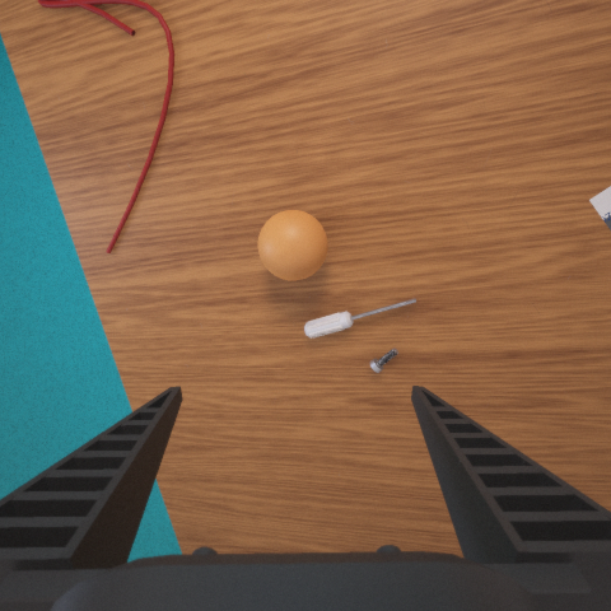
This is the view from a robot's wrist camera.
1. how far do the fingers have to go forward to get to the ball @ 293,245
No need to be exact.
20 cm
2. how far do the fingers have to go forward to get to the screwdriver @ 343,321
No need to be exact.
23 cm
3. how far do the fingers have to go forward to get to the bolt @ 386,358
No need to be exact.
22 cm
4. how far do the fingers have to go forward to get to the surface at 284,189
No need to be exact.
27 cm
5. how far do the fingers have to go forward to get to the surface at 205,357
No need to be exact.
29 cm
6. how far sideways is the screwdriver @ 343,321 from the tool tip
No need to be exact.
right: 5 cm
